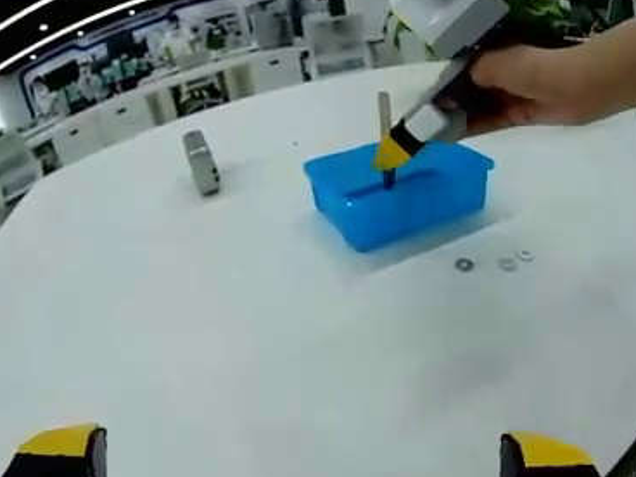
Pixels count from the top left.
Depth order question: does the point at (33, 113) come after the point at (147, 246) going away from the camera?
Yes.
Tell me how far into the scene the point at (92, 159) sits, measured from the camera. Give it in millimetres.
866 mm.
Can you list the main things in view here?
There is a white table with a blue plastic container, a hand holding a yellow-tipped gripper, a thin stick-like object, a small grey block and three small metal rings, with office desks and chairs behind.
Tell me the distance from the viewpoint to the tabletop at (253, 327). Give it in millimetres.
274 mm.
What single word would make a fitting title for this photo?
Gripper
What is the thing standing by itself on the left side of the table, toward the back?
It is a small, grey, upright block-like object.
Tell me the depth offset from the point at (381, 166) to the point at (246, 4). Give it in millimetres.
4223 mm.
